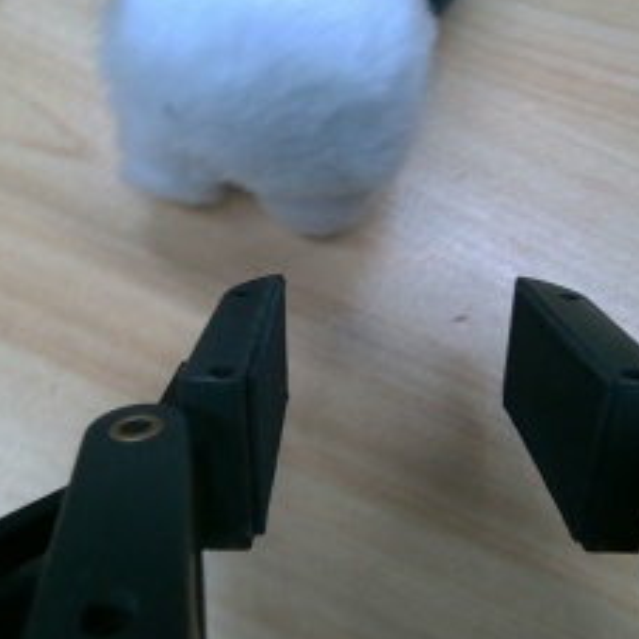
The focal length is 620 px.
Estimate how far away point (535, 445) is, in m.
0.088
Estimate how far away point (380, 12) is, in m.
0.087
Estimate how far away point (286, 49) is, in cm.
8.3
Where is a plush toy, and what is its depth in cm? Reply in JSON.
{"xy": [267, 57], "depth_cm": 8.3}
